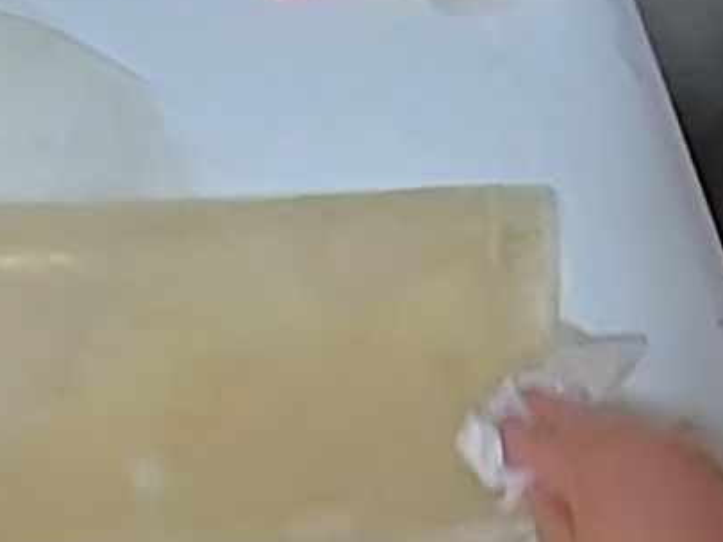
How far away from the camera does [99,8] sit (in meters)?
0.638

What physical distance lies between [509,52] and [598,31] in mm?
41

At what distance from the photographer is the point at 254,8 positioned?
63.8 centimetres

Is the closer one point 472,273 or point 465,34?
point 472,273

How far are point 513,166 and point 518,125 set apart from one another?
0.019 metres

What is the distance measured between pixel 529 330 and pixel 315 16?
0.186 metres

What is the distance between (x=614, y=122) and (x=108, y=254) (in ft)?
0.727

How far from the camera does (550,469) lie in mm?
475

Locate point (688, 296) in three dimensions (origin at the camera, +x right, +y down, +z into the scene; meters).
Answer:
(0.132, 0.010, 0.550)

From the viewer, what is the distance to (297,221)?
0.552 metres

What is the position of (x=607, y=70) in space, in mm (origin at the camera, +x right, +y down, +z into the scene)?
(108, -88, 591)

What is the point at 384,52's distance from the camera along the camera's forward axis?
62.6cm

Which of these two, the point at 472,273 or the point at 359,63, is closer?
the point at 472,273

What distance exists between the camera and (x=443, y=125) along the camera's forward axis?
0.612 meters

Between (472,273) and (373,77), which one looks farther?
(373,77)

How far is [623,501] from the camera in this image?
0.439 m

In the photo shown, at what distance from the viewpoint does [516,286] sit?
1.839 ft

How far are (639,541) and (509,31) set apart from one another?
0.269m

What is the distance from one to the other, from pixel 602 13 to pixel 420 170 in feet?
0.349

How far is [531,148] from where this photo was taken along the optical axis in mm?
595

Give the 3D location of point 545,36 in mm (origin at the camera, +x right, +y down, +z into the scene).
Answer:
(82, -105, 604)
